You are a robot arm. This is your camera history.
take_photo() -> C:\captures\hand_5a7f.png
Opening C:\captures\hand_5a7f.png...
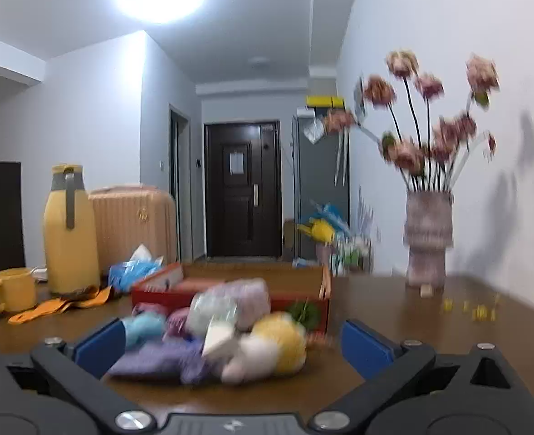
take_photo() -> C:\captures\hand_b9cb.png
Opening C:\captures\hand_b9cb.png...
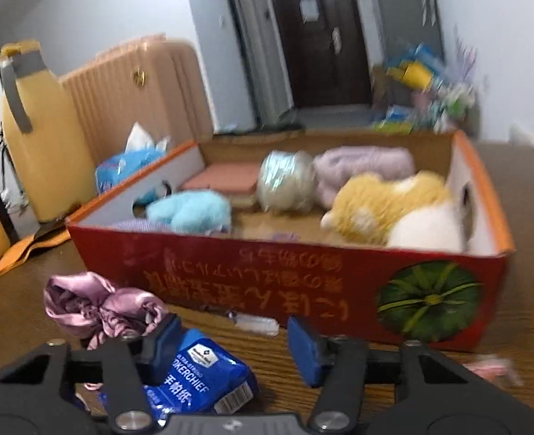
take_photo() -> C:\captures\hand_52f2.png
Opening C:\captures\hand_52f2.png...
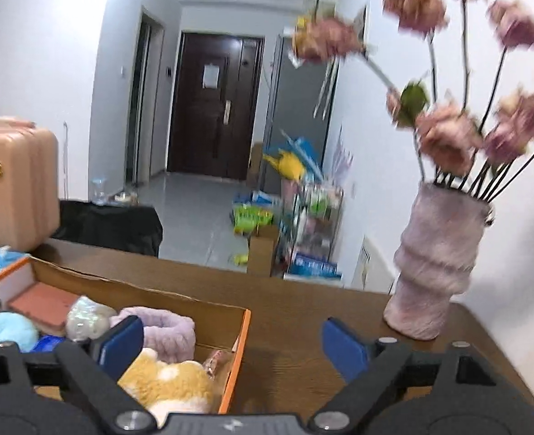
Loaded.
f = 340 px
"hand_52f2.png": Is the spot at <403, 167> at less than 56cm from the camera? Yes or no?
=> no
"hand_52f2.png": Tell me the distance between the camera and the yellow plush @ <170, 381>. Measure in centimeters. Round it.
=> roughly 27cm
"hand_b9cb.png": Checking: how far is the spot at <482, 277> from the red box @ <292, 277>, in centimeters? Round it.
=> roughly 10cm
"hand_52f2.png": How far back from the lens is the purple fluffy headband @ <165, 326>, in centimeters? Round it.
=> roughly 36cm
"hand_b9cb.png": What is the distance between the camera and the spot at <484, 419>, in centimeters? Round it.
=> roughly 5cm
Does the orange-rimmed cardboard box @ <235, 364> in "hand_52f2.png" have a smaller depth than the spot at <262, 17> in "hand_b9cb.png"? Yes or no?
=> yes
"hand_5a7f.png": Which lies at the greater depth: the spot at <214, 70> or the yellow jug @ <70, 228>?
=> the spot at <214, 70>
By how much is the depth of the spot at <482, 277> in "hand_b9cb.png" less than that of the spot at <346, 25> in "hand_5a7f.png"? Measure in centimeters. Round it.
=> 260cm
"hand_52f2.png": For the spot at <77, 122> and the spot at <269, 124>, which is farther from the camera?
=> the spot at <269, 124>
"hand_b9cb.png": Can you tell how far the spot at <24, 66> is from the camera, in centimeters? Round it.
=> roughly 39cm
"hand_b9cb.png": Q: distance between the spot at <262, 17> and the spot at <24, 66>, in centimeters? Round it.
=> roughly 419cm
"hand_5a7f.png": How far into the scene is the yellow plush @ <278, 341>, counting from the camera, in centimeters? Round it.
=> roughly 38cm
